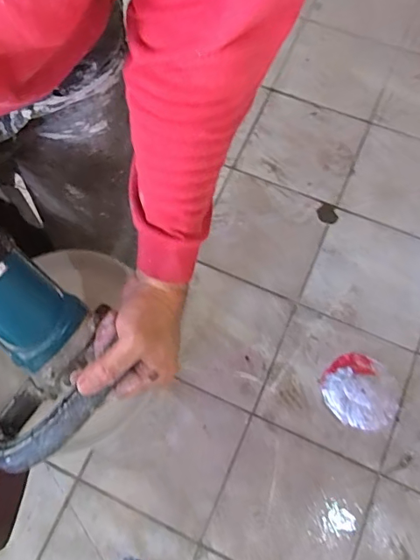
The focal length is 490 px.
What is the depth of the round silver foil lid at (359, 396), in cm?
113.3
